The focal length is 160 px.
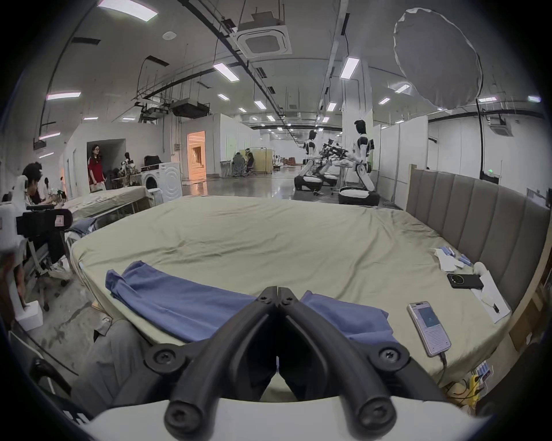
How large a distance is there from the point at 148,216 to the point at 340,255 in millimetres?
1101

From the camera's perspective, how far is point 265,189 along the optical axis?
15.073 feet

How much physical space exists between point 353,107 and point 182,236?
22.283ft

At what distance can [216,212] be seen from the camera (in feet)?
2.929

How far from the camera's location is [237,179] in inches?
266.36

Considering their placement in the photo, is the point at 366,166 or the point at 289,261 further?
the point at 366,166

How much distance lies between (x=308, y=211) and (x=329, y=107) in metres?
7.614

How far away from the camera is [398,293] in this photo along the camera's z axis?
31.3cm

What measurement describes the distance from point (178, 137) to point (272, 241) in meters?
8.704

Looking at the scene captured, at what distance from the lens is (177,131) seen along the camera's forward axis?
248.98 inches

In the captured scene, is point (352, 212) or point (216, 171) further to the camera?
point (216, 171)

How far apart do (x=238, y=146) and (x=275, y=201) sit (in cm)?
806.1

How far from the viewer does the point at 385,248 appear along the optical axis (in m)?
0.523

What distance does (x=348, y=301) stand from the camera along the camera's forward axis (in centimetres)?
31.5

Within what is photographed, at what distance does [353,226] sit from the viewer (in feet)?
2.394

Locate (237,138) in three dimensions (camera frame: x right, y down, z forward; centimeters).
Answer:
(-201.3, -438.6, 786.7)

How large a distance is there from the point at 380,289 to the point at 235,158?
7.611 m

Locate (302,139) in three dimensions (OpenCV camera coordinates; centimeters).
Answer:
(136.0, -414.1, 765.5)

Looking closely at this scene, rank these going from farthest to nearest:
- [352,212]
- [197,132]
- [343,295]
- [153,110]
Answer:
[197,132], [153,110], [352,212], [343,295]

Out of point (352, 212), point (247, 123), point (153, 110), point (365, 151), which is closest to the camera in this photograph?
point (352, 212)

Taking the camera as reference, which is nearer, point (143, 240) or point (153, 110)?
point (143, 240)

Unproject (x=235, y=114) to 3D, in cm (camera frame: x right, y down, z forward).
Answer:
(-221.0, -578.7, 750.7)

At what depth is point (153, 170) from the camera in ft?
7.306
